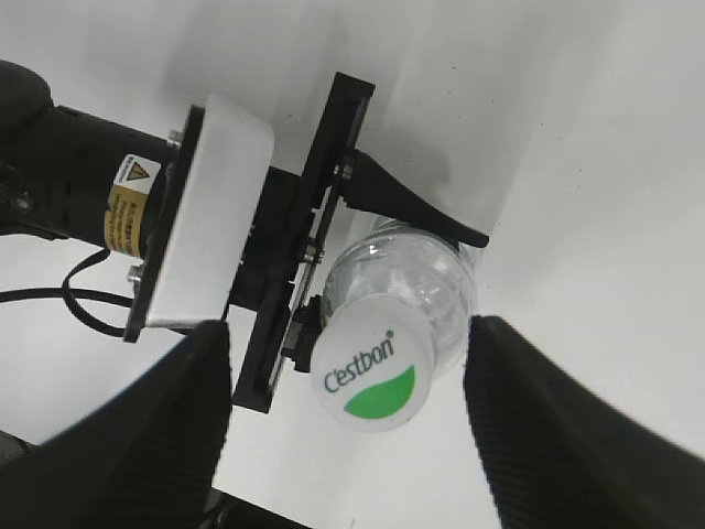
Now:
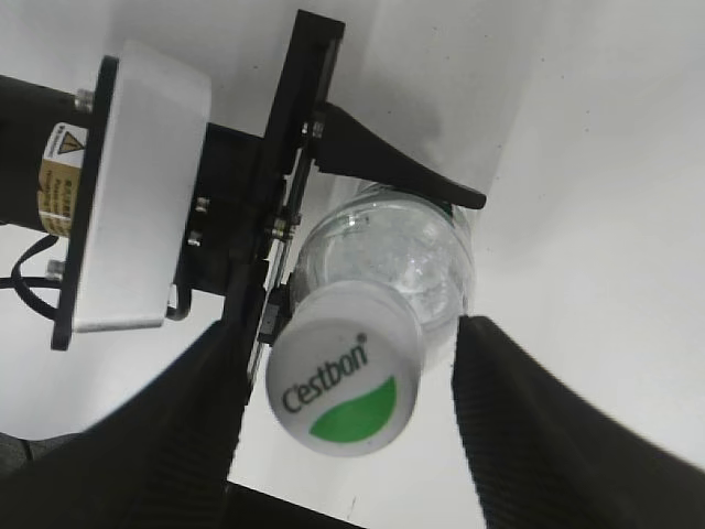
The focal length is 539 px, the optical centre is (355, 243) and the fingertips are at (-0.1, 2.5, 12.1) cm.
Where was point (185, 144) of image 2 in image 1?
[251, 179]
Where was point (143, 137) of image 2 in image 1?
[220, 171]
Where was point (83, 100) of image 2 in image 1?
[174, 139]
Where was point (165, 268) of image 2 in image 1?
[226, 279]
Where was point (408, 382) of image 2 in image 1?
[425, 371]
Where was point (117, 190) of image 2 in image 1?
[195, 211]
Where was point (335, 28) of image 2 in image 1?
[366, 88]
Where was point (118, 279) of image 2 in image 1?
[189, 284]
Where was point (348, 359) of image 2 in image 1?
[378, 350]
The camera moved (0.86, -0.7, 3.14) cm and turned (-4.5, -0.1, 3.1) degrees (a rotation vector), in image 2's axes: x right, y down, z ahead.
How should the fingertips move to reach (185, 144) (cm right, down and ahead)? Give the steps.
In image 1: (251, 179)
Lens distortion: small
Corrected for the turn = (251, 179) rotated by (4.5, 0.1, -3.1) degrees = (246, 141)
Parallax in x = 246 - 185 = 61 px
Pixels from centre = 246 - 355 = -109 px
Depth = (focal length * move right - pixels from centre * move ahead) / parallax = (539 * 0.86 - (-109) * 3.14) / 61 = (463.54 - (-342.26)) / 61 = 805.8 / 61 = 13.2 cm
Right of the camera = (x - centre x) * depth / focal length = (185 - 355) * 13.2 / 539 = -4.2 cm
Down from the camera = (y - centre y) * depth / focal length = (144 - 243) * 13.2 / 539 = -2.4 cm
Offset = (right, down, depth) - fingertips = (-4.2, -2.4, 13.2) - (-0.1, 2.5, 12.1) = (-4.1, -4.9, 1.1) cm
Between the fingers? no
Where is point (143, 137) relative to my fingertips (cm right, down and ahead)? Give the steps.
In image 1: (220, 171)
Lens distortion: small
Corrected for the turn = (220, 171) rotated by (4.5, 0.1, -3.1) degrees = (214, 135)
Parallax in x = 214 - 143 = 71 px
Pixels from centre = 214 - 355 = -141 px
Depth = (focal length * move right - pixels from centre * move ahead) / parallax = (539 * 0.86 - (-141) * 3.14) / 71 = (463.54 - (-442.74)) / 71 = 906.28 / 71 = 12.8 cm
Right of the camera = (x - centre x) * depth / focal length = (143 - 355) * 12.8 / 539 = -5.0 cm
Down from the camera = (y - centre y) * depth / focal length = (137 - 243) * 12.8 / 539 = -2.5 cm
Offset = (right, down, depth) - fingertips = (-5.0, -2.5, 12.8) - (-0.1, 2.5, 12.1) = (-4.9, -5.0, 0.7) cm
Between the fingers? no
